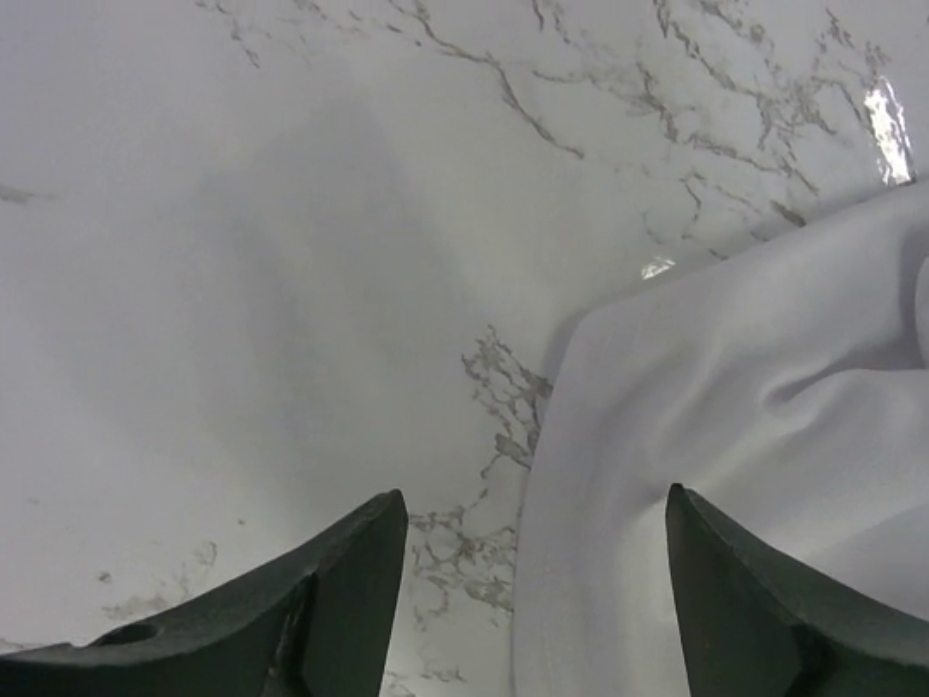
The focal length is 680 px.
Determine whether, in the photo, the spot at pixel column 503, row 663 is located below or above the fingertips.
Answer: Below
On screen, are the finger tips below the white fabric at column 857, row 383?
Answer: Yes
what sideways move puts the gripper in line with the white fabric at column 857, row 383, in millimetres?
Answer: Right: 77 mm
